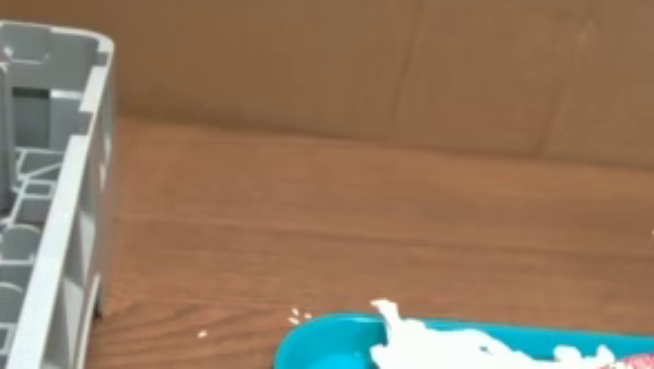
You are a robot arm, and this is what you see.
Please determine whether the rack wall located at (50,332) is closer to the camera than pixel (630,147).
Yes.
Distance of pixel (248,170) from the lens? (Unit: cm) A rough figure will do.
55
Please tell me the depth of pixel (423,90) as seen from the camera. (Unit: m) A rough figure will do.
0.63
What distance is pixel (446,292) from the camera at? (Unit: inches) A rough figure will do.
18
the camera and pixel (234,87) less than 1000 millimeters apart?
Yes.
